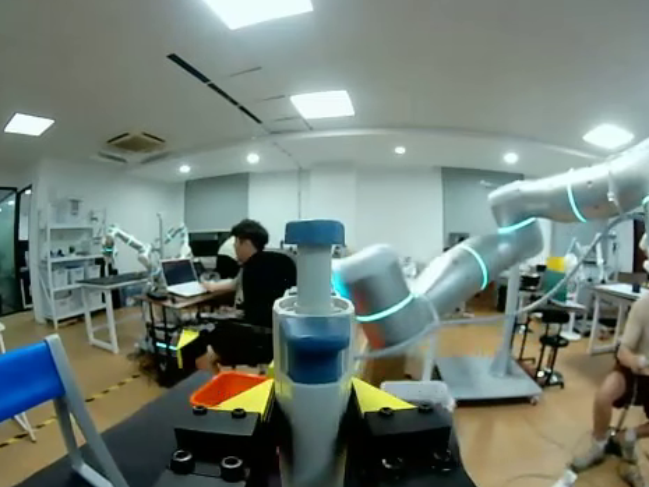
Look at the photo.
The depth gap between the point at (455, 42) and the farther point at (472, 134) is 1.68 metres.
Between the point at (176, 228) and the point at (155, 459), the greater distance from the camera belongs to the point at (176, 228).
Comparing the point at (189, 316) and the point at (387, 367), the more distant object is the point at (189, 316).
